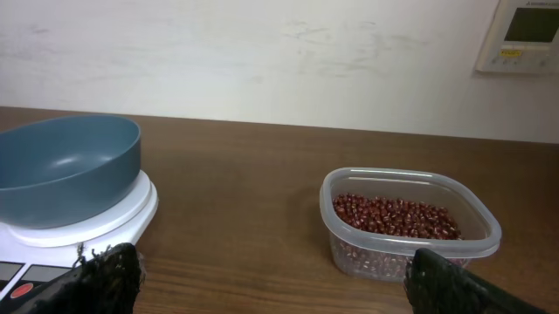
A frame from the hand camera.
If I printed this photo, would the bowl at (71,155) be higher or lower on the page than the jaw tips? Higher
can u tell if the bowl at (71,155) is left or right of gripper Left
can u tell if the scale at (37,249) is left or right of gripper Left
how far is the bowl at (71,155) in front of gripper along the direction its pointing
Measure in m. 0.263 meters
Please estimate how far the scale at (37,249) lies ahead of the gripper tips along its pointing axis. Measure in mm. 140 millimeters
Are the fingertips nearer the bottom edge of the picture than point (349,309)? No
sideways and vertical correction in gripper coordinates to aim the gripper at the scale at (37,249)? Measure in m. Left: 0.236 meters; down: 0.127 meters
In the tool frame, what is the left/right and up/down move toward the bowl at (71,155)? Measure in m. Left: 0.272 meters; down: 0.081 meters
